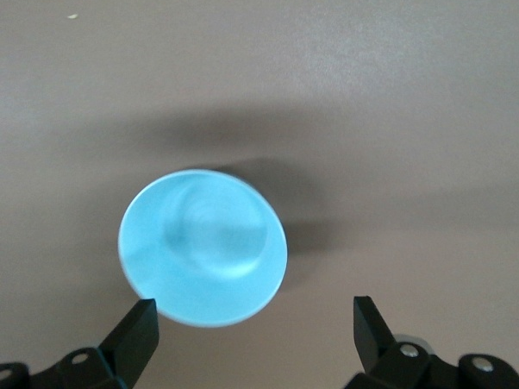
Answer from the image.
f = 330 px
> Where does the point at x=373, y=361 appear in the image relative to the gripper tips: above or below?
In the image, the point at x=373, y=361 is below the gripper tips.
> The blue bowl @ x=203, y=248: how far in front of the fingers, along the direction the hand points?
12.3 centimetres in the pointing direction.
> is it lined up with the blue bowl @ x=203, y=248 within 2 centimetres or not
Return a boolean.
false
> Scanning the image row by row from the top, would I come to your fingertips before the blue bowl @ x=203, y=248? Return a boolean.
False.
